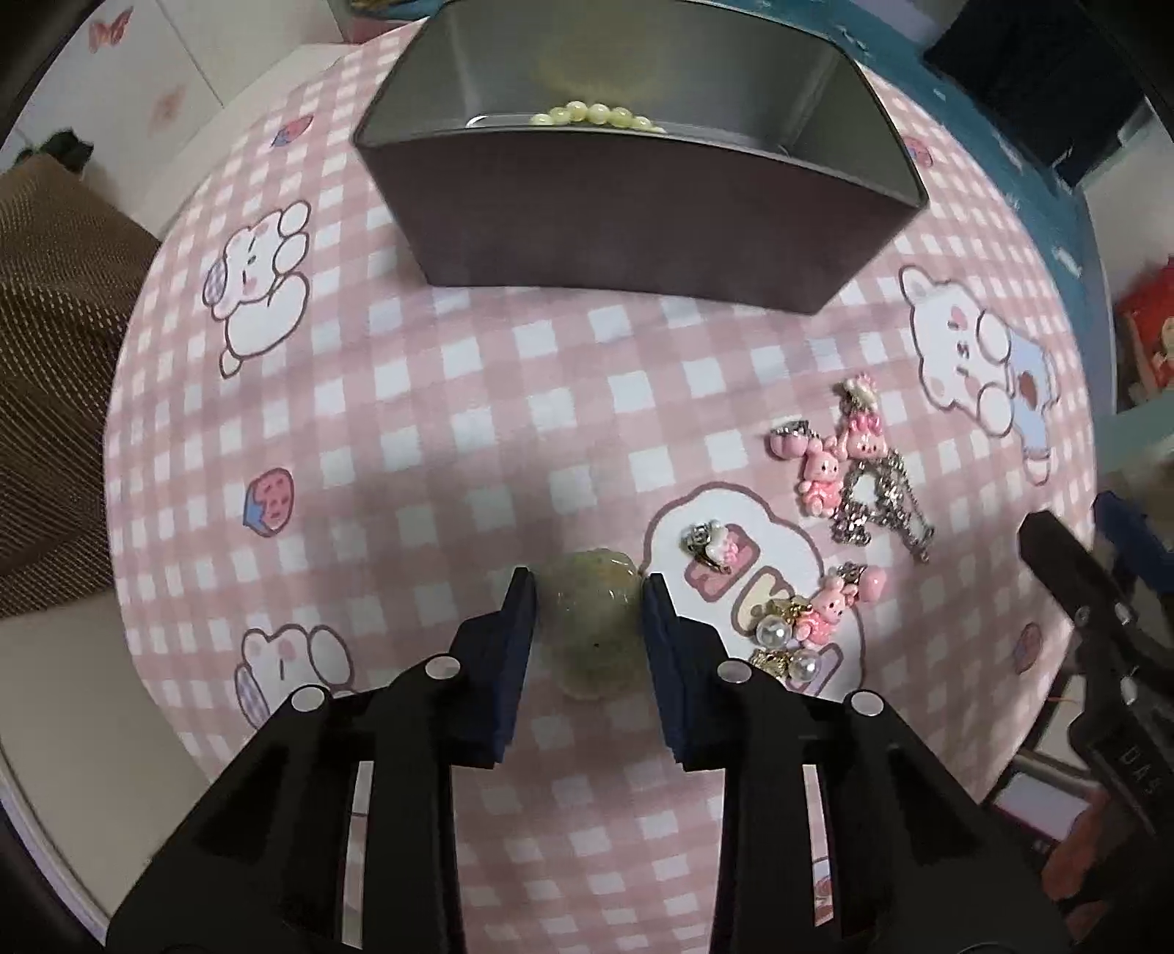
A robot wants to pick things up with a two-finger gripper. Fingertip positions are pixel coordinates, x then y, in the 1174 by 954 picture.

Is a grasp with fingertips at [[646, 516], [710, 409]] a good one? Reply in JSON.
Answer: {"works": false, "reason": "misses"}

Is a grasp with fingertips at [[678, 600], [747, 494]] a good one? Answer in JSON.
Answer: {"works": true}

